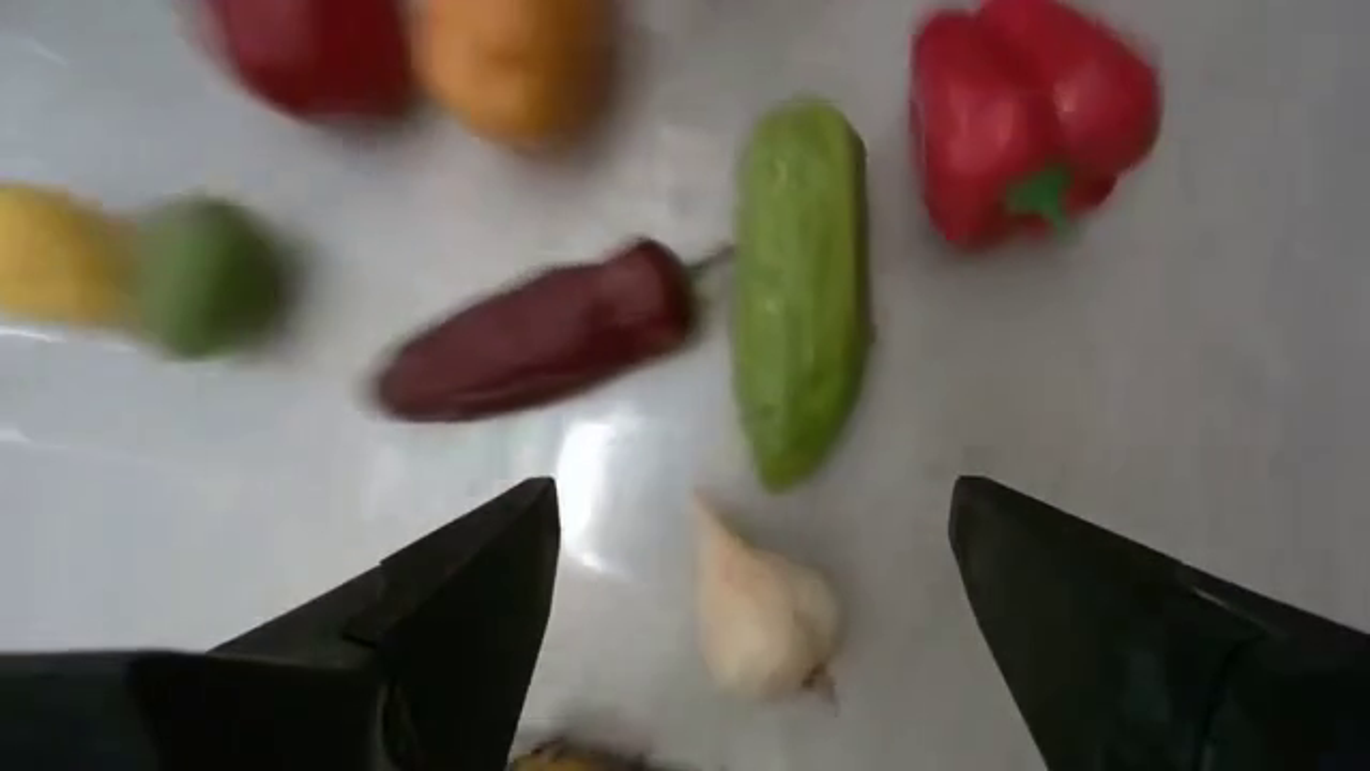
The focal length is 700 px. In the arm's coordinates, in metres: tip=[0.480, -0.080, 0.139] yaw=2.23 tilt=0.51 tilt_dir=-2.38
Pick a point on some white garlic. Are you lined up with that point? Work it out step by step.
White garlic: at (763, 611)
Where the gripper would land: (746, 507)
Gap right in the image ≈ 0.004 m
Gap up in the image ≈ -0.029 m
Image right, in the arm's axes = (cos(yaw), sin(yaw)) = (cos(2.23), sin(2.23)) = (-0.612, 0.790)
Image up, in the arm's axes = (-sin(yaw), cos(yaw)) = (-0.790, -0.612)
Move = gap right * image right + gap up * image up = 0.004 * (-0.612, 0.790) + (-0.029) * (-0.790, -0.612) = (0.020, 0.021) m
New position = tip + move = (0.480, -0.080) + (0.020, 0.021) = (0.500, -0.059) m
Length of the move = sqrt(0.020^2 + 0.021^2) = 0.029 m
Lined up (within 0.02 m)? 0.029 >= 0.02, so no
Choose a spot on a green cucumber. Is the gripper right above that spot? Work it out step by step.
Green cucumber: at (799, 290)
Where the gripper would land: (746, 507)
Gap right in the image ≈ 0.016 m
Gap up in the image ≈ 0.065 m
Image right, in the arm's axes = (cos(yaw), sin(yaw)) = (cos(2.23), sin(2.23)) = (-0.612, 0.790)
Image up, in the arm's axes = (-sin(yaw), cos(yaw)) = (-0.790, -0.612)
Move = gap right * image right + gap up * image up = 0.016 * (-0.612, 0.790) + 0.065 * (-0.790, -0.612) = (-0.061, -0.027) m
New position = tip + move = (0.480, -0.080) + (-0.061, -0.027) = (0.419, -0.107) m
Length of the move = sqrt((-0.061)^2 + (-0.027)^2) = 0.067 m
Lined up (within 0.02 m)? 0.067 >= 0.02, so no
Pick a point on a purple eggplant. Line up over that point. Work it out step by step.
Purple eggplant: at (536, 333)
Where the gripper would land: (746, 507)
Gap right in the image ≈ -0.066 m
Gap up in the image ≈ 0.056 m
Image right, in the arm's axes = (cos(yaw), sin(yaw)) = (cos(2.23), sin(2.23)) = (-0.612, 0.790)
Image up, in the arm's axes = (-sin(yaw), cos(yaw)) = (-0.790, -0.612)
Move = gap right * image right + gap up * image up = -0.066 * (-0.612, 0.790) + 0.056 * (-0.790, -0.612) = (-0.004, -0.086) m
New position = tip + move = (0.480, -0.080) + (-0.004, -0.086) = (0.476, -0.166) m
Length of the move = sqrt((-0.004)^2 + (-0.086)^2) = 0.086 m
Lined up before moving (within 0.02 m)? 0.086 >= 0.02, so no
